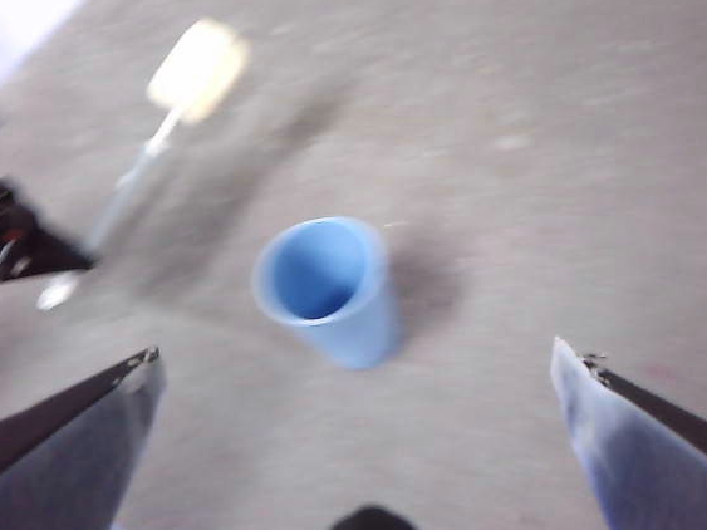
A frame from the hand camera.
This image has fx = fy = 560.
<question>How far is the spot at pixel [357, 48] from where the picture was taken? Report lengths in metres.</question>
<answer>~0.662 metres</answer>
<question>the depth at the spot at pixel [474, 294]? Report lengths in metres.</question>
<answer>~0.446 metres</answer>
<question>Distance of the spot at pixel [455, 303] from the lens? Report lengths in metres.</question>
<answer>~0.447 metres</answer>
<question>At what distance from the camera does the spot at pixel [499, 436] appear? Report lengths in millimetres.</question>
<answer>~383 millimetres</answer>
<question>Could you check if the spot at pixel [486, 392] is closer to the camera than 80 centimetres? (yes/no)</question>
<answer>yes</answer>
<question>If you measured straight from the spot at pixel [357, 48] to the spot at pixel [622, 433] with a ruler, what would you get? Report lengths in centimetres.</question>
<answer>~62.7 centimetres</answer>
